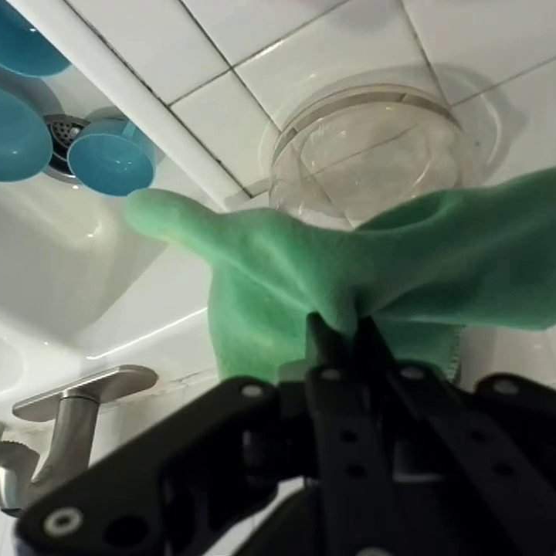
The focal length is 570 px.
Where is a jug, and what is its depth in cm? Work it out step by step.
Location: (373, 147)
Endpoints: (269, 184), (454, 117)
Size in pixels = √((454 − 269)² + (184 − 117)²) = 197 px
Real size ≈ 14.6 cm
Distance = focal length × real size / size in pixels = 570 × 14.6 / 197 = 42.2 cm
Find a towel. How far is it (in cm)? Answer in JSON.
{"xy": [423, 254], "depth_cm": 15.6}
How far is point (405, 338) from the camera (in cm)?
17.1
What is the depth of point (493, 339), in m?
0.573
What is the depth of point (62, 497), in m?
0.090
